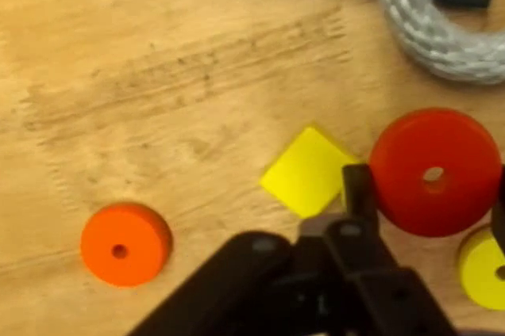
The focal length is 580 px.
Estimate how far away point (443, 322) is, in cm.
9.0
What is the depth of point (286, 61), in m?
0.228
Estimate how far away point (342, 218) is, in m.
0.129
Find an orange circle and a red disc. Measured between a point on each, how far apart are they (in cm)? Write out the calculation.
Orange circle: pixel (125, 235), depth ≈ 24.1 cm
Red disc: pixel (435, 158), depth ≈ 15.9 cm
Gap in the image plane ≈ 11.9 cm
Depth gap = 24.1 − 15.9 = 8.2 cm
Total distance = √(gap in the image plane² + depth gap²) = √(11.9² + 8.2²) = 14.5 cm
